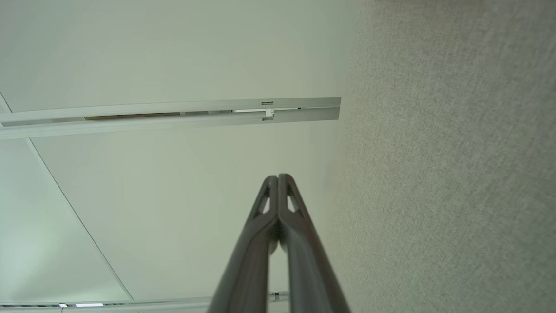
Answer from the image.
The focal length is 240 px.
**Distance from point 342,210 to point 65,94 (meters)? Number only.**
0.819

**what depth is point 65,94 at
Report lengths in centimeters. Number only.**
66.7

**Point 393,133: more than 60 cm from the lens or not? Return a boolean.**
False

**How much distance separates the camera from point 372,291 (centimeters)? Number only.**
29.1

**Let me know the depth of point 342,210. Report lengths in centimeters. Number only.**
40.2

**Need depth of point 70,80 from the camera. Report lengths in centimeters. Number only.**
64.9

